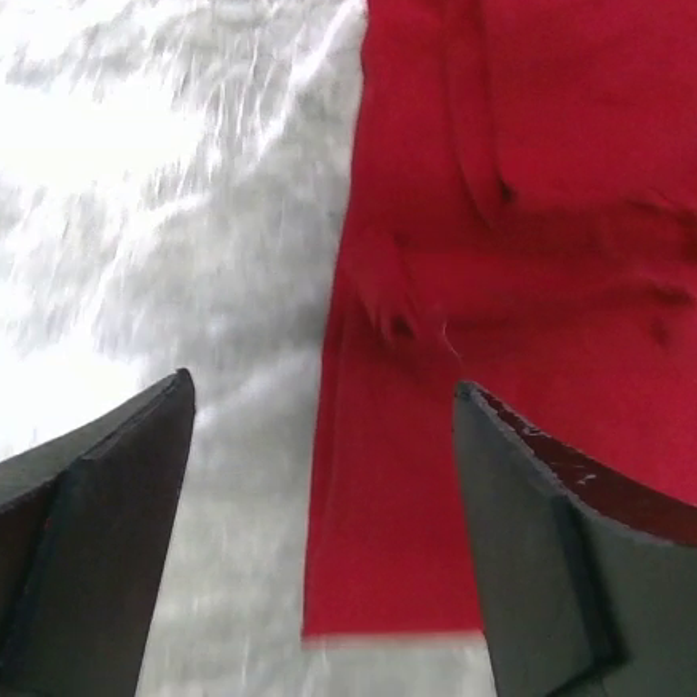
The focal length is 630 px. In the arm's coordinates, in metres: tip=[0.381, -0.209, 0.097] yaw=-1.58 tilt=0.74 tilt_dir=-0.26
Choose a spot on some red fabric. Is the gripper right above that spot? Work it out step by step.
Red fabric: at (602, 219)
Spot straight below the gripper: (280, 327)
Offset right in the image ≈ 0.123 m
Offset up in the image ≈ 0.042 m
Image right, in the arm's axes = (cos(yaw), sin(yaw)) = (cos(-1.58), sin(-1.58)) = (-0.009, -1.000)
Image up, in the arm's axes = (-sin(yaw), cos(yaw)) = (1.000, -0.009)
Move = offset right × image right + offset up × image up = 0.123 × (-0.009, -1.000) + 0.042 × (1.000, -0.009) = (0.041, -0.123) m
Goal = tip + move = (0.381, -0.209) + (0.041, -0.123) = (0.422, -0.332) m
Distance to move = √(0.041² + (-0.123)²) = 0.130 m
Lined up (within 0.02 m)? 0.130 ≥ 0.02, so no
